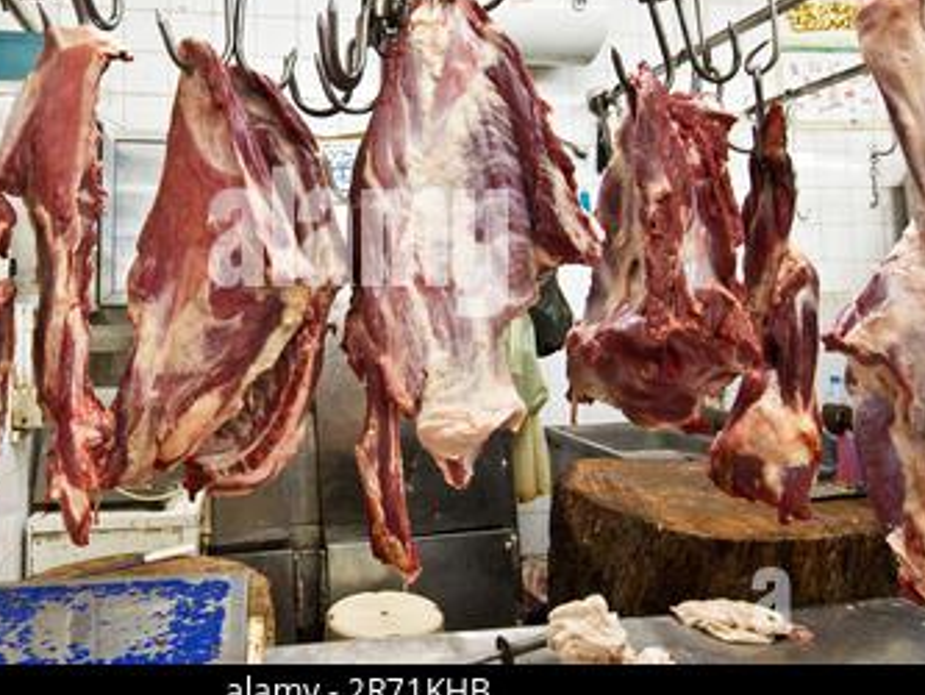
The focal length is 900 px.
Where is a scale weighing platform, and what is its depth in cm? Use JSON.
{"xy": [79, 624], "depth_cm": 110.1}
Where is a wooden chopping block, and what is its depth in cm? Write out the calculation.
Location: (701, 540)
Edges: (551, 526), (893, 560)
Apparent span = sqrt((893 - 551)^2 + (560 - 526)^2) = 344 px
True span: about 62.2 cm
Depth = focal length * true span / apparent span = 900 * 62.2 / 344 = 162.7 cm
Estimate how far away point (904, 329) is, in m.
0.88
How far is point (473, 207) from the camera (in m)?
0.83
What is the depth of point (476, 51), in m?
0.85
